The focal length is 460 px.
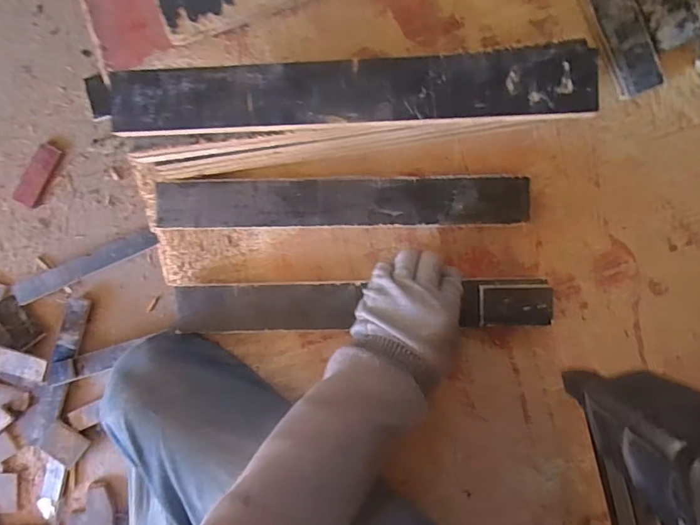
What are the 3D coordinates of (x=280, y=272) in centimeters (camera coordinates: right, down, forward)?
(-7.2, 1.0, 47.9)

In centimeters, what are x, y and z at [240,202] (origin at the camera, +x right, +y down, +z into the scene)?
(-11.0, -6.0, 46.5)

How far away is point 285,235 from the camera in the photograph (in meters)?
0.478

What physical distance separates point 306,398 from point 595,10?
1.447ft

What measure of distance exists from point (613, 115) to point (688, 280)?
0.181 metres

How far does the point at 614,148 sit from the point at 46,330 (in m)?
1.243

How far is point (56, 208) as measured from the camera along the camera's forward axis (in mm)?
1126

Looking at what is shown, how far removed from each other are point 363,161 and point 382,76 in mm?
130

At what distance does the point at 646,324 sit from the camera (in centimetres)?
46.7

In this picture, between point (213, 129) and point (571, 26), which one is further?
point (571, 26)

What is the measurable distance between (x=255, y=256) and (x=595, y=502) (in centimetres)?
42.9

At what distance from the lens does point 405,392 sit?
36.0cm

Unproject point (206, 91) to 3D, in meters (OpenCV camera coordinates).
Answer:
(-0.111, -0.132, 0.357)

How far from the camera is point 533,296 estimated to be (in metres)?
0.443

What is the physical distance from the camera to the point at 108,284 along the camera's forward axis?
1.143 metres

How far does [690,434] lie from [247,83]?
36.3cm

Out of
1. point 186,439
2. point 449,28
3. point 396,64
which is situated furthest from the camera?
point 449,28

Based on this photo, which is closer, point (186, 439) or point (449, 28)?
point (186, 439)

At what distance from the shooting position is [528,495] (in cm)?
47.9

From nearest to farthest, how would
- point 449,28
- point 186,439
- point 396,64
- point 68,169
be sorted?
point 396,64, point 186,439, point 449,28, point 68,169

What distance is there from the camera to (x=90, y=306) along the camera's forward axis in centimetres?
113.0

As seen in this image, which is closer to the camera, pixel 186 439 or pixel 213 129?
pixel 213 129

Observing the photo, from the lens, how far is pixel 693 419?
10.11 inches
